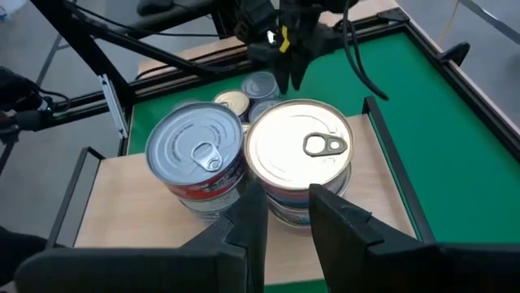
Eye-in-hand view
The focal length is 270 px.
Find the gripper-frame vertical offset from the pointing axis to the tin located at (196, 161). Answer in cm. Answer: down by 3.0 cm
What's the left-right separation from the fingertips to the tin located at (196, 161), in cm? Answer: left by 6.6 cm
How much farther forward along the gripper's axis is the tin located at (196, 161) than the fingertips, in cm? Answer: 10.2 cm
